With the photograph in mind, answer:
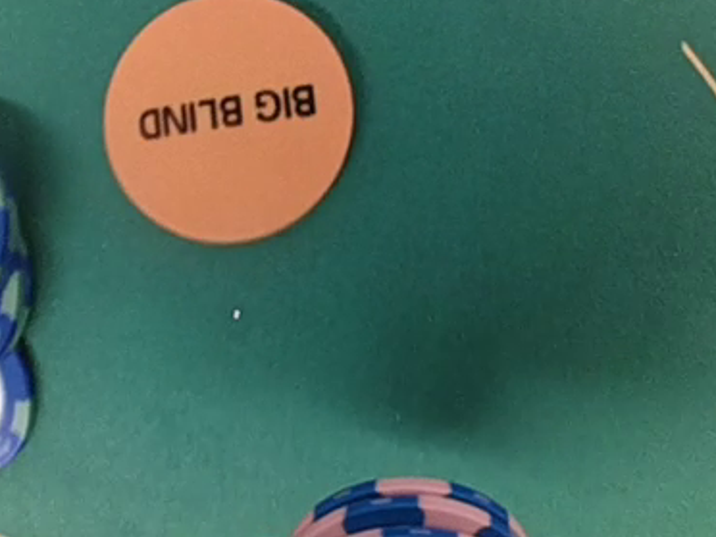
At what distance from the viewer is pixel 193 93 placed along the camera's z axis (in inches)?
4.75

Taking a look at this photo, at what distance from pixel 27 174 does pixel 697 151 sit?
14.1 centimetres

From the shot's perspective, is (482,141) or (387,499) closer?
(387,499)

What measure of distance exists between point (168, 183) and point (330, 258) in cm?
3.5

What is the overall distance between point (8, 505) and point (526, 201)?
13.4 centimetres

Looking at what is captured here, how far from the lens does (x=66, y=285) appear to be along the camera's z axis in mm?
126

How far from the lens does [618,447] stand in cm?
13.0

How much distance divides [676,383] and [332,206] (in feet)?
0.27

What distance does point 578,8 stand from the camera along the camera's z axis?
12.2cm

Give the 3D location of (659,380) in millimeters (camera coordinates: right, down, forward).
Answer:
(64, 25, 129)

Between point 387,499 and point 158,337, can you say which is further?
point 158,337

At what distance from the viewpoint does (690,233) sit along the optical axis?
0.13 metres

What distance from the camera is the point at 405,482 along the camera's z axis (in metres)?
0.10

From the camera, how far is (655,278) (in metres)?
0.13

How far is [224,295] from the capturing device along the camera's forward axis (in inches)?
4.98

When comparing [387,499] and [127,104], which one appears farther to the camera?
[127,104]

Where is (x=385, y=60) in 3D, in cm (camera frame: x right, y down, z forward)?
(0.5, -4.0, 12.3)
